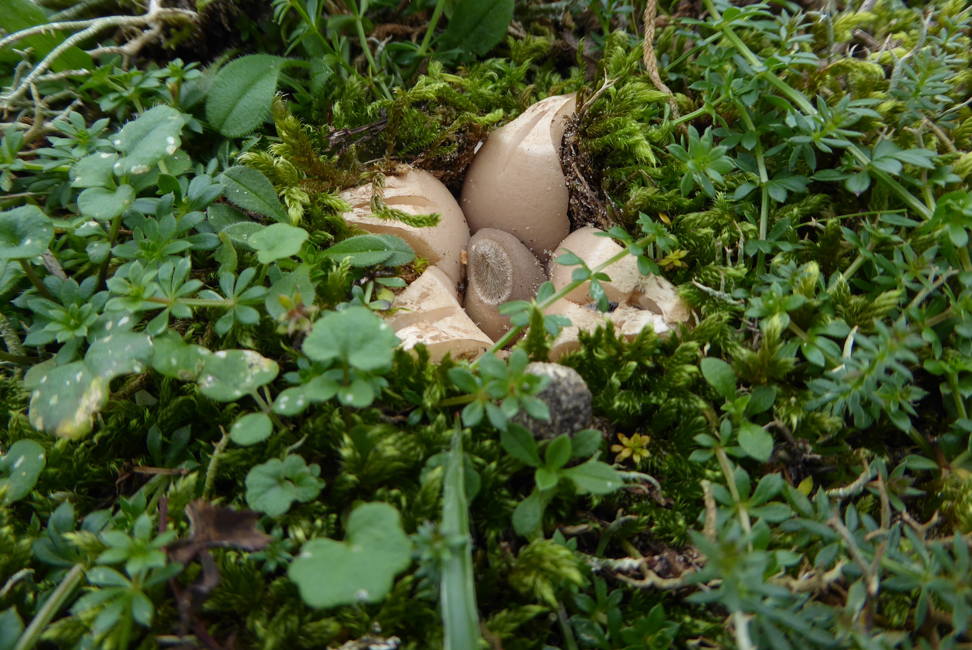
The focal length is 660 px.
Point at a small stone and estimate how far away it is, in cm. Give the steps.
Location: (559, 402)
Opposite edges: (555, 437), (564, 366)
Apparent span = √((564 − 555)² + (437 − 366)²) = 72 px
Physical span ≈ 1.3 cm
Distance = focal length × physical span / apparent span = 660 × 1.3 / 72 = 11.9 cm
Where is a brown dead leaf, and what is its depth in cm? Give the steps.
Location: (219, 530)
Opposite edges: (170, 547), (269, 535)
Apparent span = √((269 − 170)² + (547 − 535)²) = 100 px
Physical span ≈ 1.7 cm
Distance = focal length × physical span / apparent span = 660 × 1.7 / 100 = 11.2 cm
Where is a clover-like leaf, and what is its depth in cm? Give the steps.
Location: (354, 560)
Opposite edges: (300, 595), (402, 528)
Apparent span = √((402 − 300)² + (595 − 528)²) = 122 px
Physical span ≈ 1.8 cm
Distance = focal length × physical span / apparent span = 660 × 1.8 / 122 = 9.7 cm
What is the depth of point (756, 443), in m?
0.120
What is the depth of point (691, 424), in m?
0.129
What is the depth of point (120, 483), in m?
0.128
